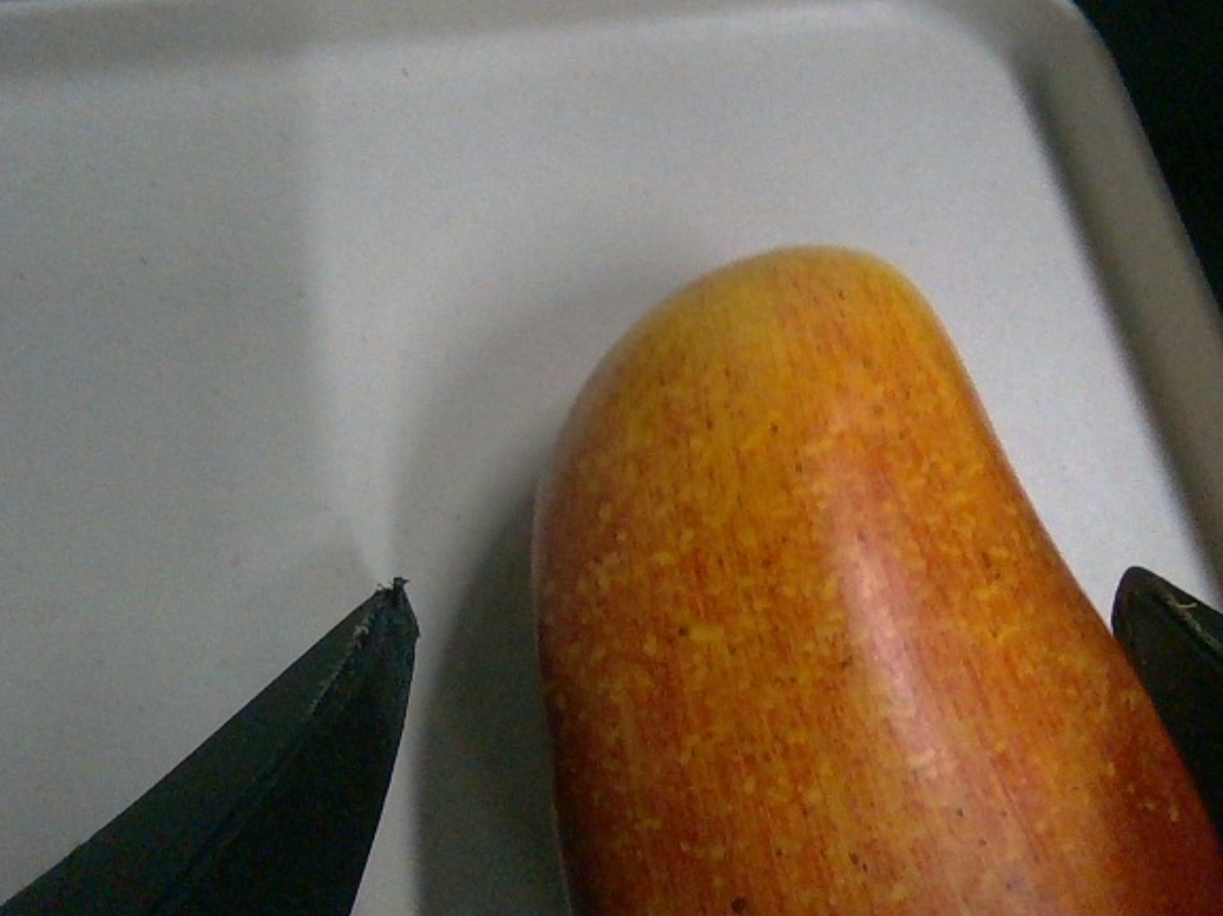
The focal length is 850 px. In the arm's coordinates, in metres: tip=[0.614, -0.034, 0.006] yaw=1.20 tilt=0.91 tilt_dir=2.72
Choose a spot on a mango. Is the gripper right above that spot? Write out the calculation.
Mango: at (832, 601)
Where the gripper would land: (757, 618)
Gap right in the image ≈ 0.001 m
Gap up in the image ≈ -0.004 m
Image right, in the arm's axes = (cos(yaw), sin(yaw)) = (cos(1.20), sin(1.20)) = (0.362, 0.932)
Image up, in the arm's axes = (-sin(yaw), cos(yaw)) = (-0.932, 0.362)
Move = gap right × image right + gap up × image up = 0.001 × (0.362, 0.932) + (-0.004) × (-0.932, 0.362) = (0.004, -0.001) m
Target = tip + move = (0.614, -0.034) + (0.004, -0.001) = (0.618, -0.035) m
Distance to move = √(0.004² + (-0.001)²) = 0.004 m
Lined up (within 0.02 m)? 0.004 < 0.02, so yes
